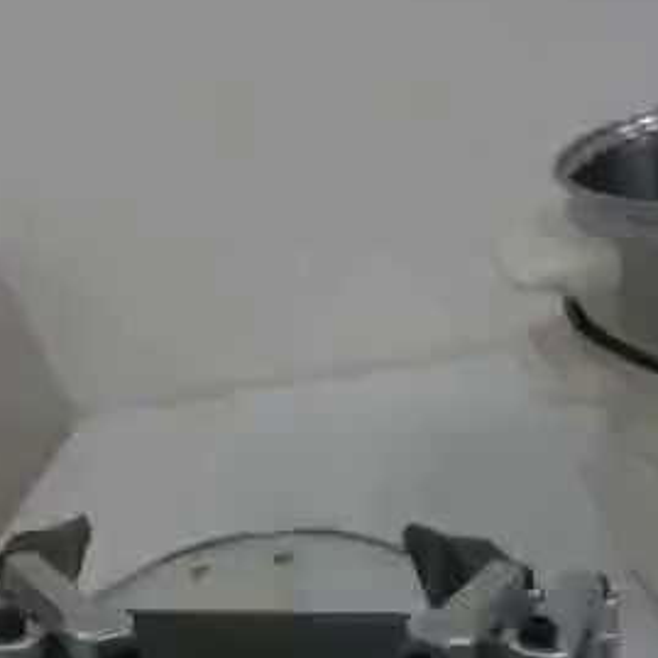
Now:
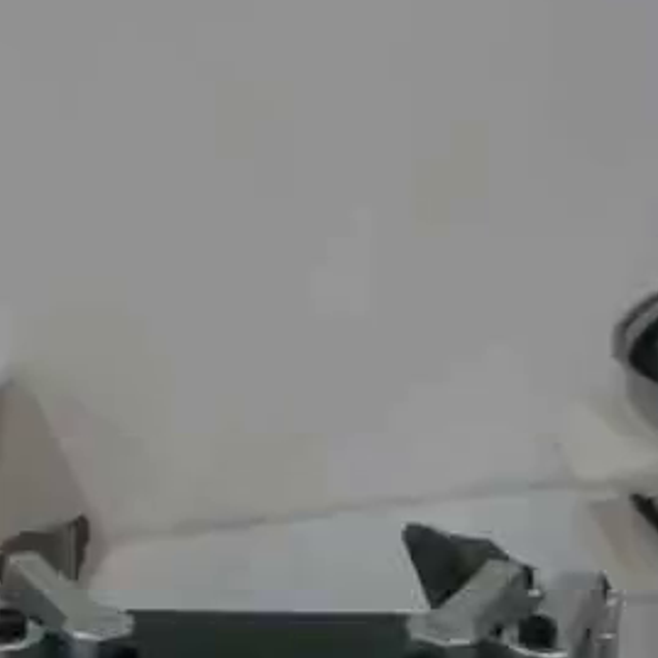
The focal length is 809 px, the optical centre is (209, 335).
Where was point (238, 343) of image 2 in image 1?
[202, 213]
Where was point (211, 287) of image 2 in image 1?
[174, 156]
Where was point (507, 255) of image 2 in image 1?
[466, 118]
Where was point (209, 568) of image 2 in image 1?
[176, 432]
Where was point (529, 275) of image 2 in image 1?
[487, 138]
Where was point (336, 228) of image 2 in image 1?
[297, 94]
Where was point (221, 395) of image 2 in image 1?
[186, 265]
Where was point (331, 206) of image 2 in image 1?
[292, 71]
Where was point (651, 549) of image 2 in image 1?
[583, 356]
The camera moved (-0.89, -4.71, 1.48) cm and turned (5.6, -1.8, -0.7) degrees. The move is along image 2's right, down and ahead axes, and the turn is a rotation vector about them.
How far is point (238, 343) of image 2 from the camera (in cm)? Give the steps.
In image 1: (202, 213)
Lens distortion: small
Without the rotation = (202, 213) rotated by (-5.6, 1.8, 0.7) degrees = (228, 293)
Parallax in y = 293 − 343 = -50 px
Pixels from centre = 293 − 335 = -42 px
Depth = (focal length × move down − pixels from centre × move ahead) ÷ parallax = (809 × (-4.71) − (-42) × 1.48) ÷ (-50) = (-3810.39 − (-62.16)) ÷ (-50) = -3748.23 ÷ (-50) = 75.0 cm
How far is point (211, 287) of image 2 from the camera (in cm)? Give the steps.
In image 1: (174, 156)
Lens distortion: small
Without the rotation = (174, 156) rotated by (-5.6, 1.8, 0.7) degrees = (201, 237)
Parallax in y = 237 − 287 = -50 px
Pixels from centre = 237 − 335 = -98 px
Depth = (focal length × move down − pixels from centre × move ahead) ÷ parallax = (809 × (-4.71) − (-98) × 1.48) ÷ (-50) = (-3810.39 − (-145.04)) ÷ (-50) = -3665.35 ÷ (-50) = 73.3 cm
